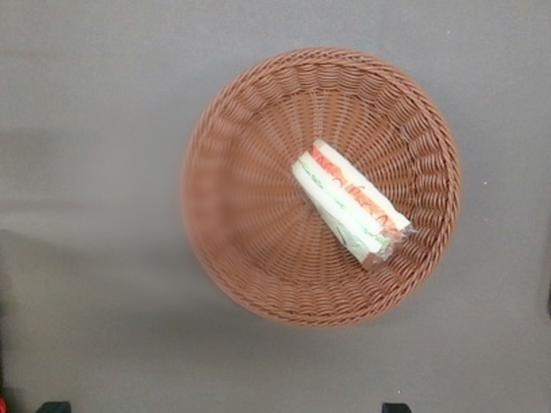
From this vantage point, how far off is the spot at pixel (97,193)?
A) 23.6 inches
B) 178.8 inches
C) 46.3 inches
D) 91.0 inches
A
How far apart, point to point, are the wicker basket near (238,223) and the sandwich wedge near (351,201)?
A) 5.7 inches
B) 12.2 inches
A
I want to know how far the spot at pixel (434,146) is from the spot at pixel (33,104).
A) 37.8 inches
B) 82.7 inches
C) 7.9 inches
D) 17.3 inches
D
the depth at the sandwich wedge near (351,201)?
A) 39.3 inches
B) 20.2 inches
B
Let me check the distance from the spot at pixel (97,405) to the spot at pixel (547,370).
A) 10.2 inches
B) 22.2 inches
B
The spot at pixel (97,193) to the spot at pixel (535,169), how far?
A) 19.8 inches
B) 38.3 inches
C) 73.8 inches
A
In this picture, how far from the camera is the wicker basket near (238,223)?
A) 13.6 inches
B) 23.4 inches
B
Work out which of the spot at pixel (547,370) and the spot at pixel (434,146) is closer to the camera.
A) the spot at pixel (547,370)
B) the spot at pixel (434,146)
B
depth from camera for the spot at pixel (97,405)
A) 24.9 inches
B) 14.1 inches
A
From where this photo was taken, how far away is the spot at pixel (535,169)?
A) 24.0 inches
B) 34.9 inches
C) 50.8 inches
A
